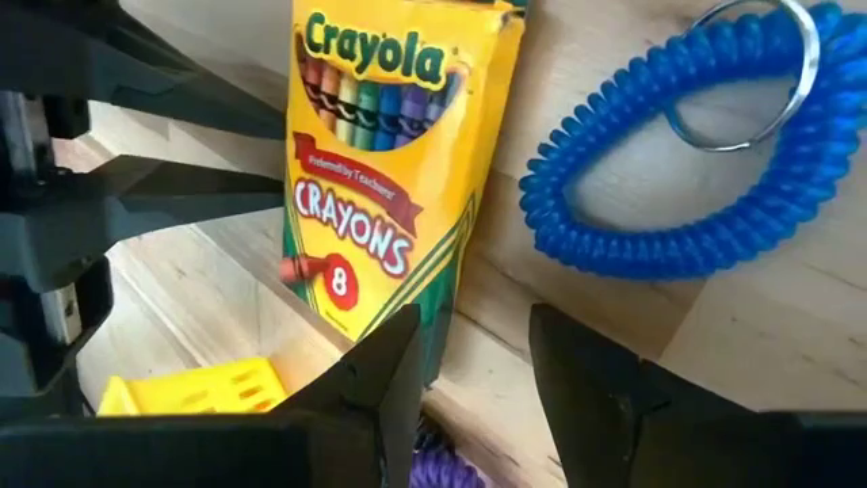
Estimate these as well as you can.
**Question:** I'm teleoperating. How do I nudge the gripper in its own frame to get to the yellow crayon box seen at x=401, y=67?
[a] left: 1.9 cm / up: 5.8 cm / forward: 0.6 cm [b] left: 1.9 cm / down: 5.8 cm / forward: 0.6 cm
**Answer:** [a] left: 1.9 cm / up: 5.8 cm / forward: 0.6 cm

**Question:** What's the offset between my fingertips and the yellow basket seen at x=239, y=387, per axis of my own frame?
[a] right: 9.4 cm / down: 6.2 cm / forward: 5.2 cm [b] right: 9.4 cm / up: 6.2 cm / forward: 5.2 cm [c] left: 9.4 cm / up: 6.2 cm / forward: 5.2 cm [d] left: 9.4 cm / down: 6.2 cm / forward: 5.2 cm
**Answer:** [d] left: 9.4 cm / down: 6.2 cm / forward: 5.2 cm

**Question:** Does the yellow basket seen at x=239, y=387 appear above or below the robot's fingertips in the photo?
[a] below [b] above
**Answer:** [a] below

